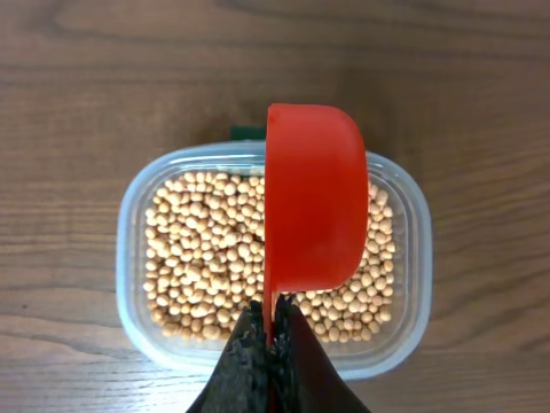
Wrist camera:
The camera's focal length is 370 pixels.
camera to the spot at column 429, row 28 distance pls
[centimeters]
26.3 centimeters
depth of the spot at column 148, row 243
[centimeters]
20.0 centimeters
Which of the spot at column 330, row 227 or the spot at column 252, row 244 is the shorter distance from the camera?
the spot at column 330, row 227
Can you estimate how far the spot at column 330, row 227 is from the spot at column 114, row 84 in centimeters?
23.1 centimeters
